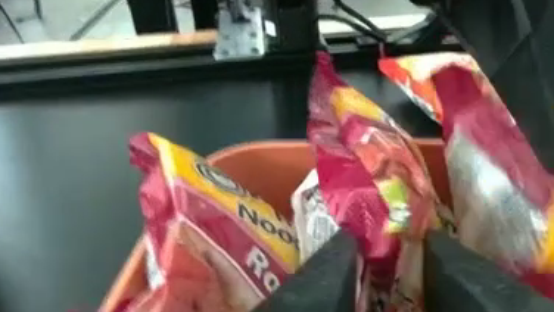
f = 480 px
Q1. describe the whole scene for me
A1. Several crumpled red and yellow food packets stand in an orange-brown container on a dark surface. Dark gripper fingers reach in at the bottom and seem to be around the middle packet. Some cables and a metal bracket are visible along the top edge.

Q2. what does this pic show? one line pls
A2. A gripper reaching into an orange-brown bin of shiny, mostly red and yellow food packets.

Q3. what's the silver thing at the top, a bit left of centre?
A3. a metal bracket

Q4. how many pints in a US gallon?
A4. There are 8 US pints in a US gallon.

Q5. Which has the lower depth value, the point at (501, 74) or the point at (77, 156)? Answer in a sentence.
A5. Weighing the point at (501, 74) against the point at (77, 156) for camera distance, the nearer is the point at (501, 74).

Q6. Estimate the real-world distance between the dark red packet @ (379, 193) and the point at (207, 230). Answer in a sentence.
A6. From the dark red packet @ (379, 193) to the point at (207, 230) it is 5.2 cm.

